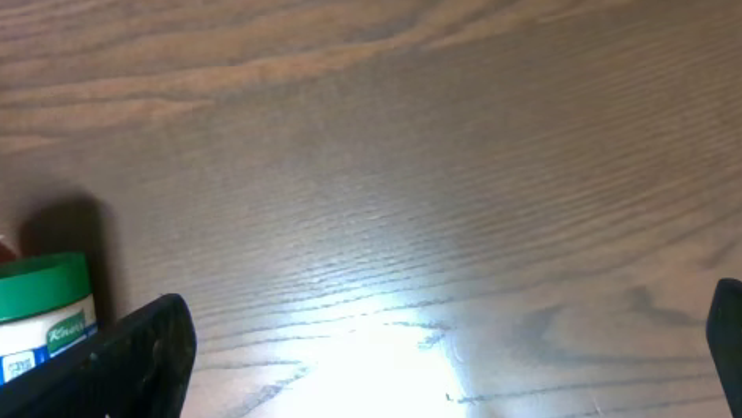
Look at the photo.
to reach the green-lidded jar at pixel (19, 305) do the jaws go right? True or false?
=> False
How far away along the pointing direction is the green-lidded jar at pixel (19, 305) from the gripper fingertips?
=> Estimated 14.1 cm.
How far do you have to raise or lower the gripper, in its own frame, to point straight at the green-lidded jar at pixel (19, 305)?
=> It's 12.2 cm down in the gripper's frame.
